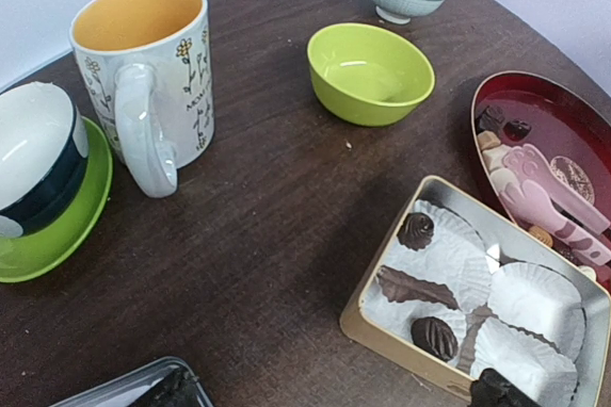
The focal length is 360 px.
- Which way, right or left, should you tell someone standing in front of the camera and facing it to turn so the flowered mug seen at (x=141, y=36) is straight ahead?
- right
- If the flowered mug were nudged away from the picture's centre line, which way would it travel, right or left?
- left
- If this image were split down the middle into two tiles, which tile would hold the part of the green saucer seen at (x=43, y=251), left or right?
- left
